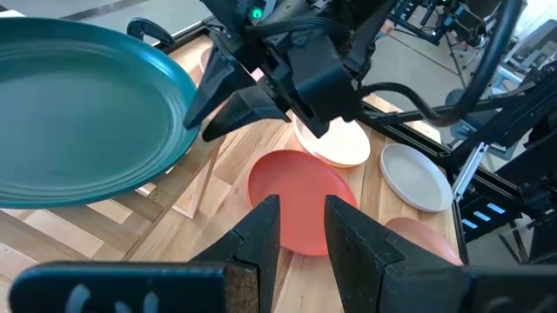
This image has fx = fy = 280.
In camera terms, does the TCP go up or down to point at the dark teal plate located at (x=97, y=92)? Up
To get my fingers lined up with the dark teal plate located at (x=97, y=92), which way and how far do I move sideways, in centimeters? 17.7cm to the left
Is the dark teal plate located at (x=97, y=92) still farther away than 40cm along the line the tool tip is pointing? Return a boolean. False
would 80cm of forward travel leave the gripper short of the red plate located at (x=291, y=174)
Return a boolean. False
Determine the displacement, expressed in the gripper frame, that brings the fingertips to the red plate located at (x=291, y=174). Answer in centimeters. 0.8cm to the right, 14.4cm down, 37.3cm forward
